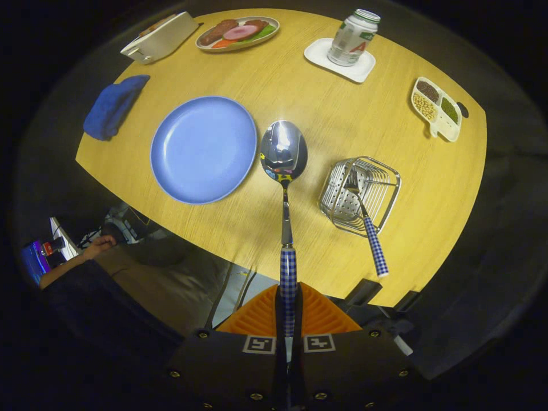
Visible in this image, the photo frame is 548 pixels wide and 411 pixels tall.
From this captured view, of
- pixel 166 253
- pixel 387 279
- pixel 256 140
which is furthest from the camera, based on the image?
pixel 166 253

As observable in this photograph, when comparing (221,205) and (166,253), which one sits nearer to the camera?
(221,205)

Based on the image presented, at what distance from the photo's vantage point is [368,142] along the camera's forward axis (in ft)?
0.936

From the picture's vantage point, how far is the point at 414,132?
0.271 metres

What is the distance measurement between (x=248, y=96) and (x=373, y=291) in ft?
1.705

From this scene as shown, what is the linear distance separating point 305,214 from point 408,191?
21.4 cm

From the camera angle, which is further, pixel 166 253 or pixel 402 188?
pixel 166 253

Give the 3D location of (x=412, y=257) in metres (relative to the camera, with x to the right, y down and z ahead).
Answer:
(0.311, 0.134, 0.324)

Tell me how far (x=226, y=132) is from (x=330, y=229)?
0.267 m

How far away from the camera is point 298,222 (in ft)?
1.058

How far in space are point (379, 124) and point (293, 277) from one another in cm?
33.0

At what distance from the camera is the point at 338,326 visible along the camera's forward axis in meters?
0.074

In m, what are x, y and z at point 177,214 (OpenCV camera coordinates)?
(-0.189, 0.019, 0.332)

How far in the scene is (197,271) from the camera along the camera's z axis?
0.458 meters

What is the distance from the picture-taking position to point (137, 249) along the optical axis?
40.5cm

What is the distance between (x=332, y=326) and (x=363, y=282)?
12.79 inches

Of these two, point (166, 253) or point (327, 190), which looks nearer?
point (327, 190)

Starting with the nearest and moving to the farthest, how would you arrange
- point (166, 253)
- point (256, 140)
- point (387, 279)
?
point (256, 140) < point (387, 279) < point (166, 253)

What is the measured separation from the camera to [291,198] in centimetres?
31.4

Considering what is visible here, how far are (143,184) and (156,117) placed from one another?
0.538ft

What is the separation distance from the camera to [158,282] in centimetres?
32.2

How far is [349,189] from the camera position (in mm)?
281

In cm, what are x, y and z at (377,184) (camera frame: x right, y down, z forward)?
(17.9, -4.5, 29.2)
